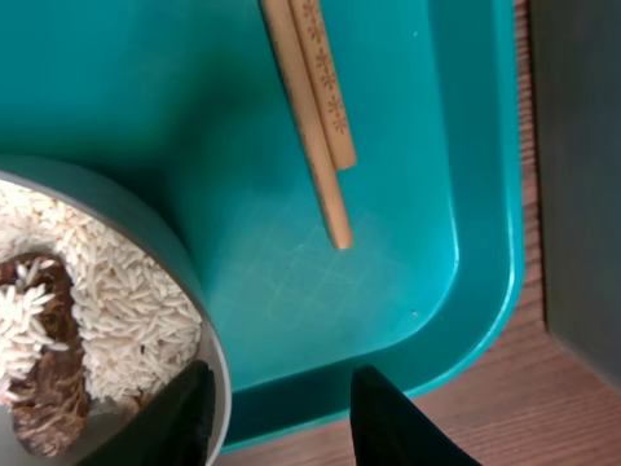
> How much distance separates the camera from the point at 171,258? No need to be exact.
4 inches
> How far is the point at 122,71 from where the picture was taken? No need to be exact.
4 inches
> Check which of the point at 311,438 and the point at 554,39 is farther from the camera.
the point at 311,438
> Pick the nearer of the point at 228,181 and the point at 31,308.
the point at 31,308
> distance from the point at 311,438 to the point at 122,71? No need to be exact.
6 inches
> How far into the scene is the point at 76,295, counting from the camera? No need to be exact.
4 inches
> Can you estimate how far the point at 76,295 is from the point at 554,39? No need to be exact.
6 inches
